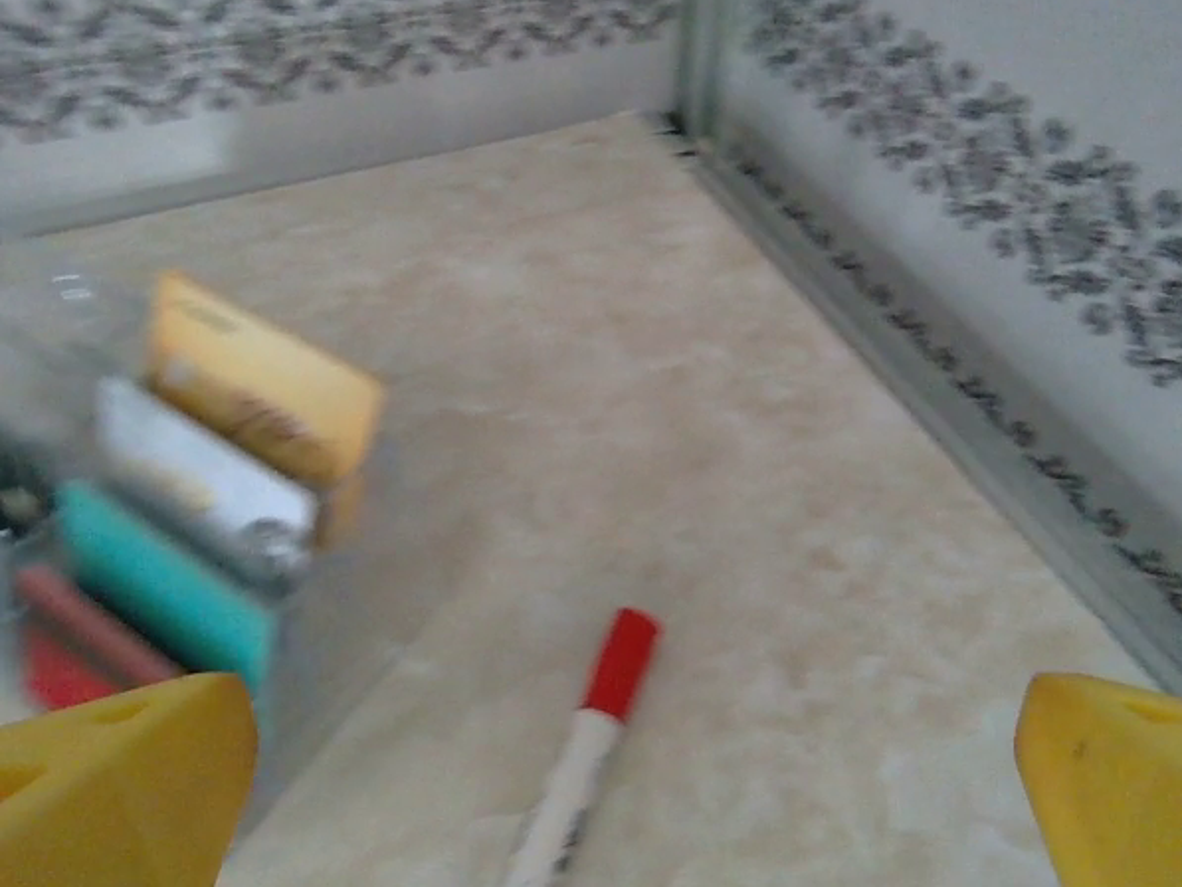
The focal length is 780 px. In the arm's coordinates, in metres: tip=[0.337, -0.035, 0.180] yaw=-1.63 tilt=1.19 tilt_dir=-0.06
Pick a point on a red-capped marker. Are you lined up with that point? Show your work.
Red-capped marker: pixel (594, 731)
Going straight down, the gripper lands: below the image
Gap right in the image: about -0.011 m
Gap up in the image: about 0.056 m
Image right, in the arm's axes = (cos(yaw), sin(yaw)) = (cos(-1.63), sin(-1.63)) = (-0.059, -0.998)
Image up, in the arm's axes = (-sin(yaw), cos(yaw)) = (0.998, -0.059)
Move = gap right * image right + gap up * image up = -0.011 * (-0.059, -0.998) + 0.056 * (0.998, -0.059) = (0.057, 0.008) m
New position = tip + move = (0.337, -0.035) + (0.057, 0.008) = (0.394, -0.027) m
Length of the move = sqrt(0.057^2 + 0.008^2) = 0.058 m
Lined up (within 0.02 m)? 0.058 >= 0.02, so no
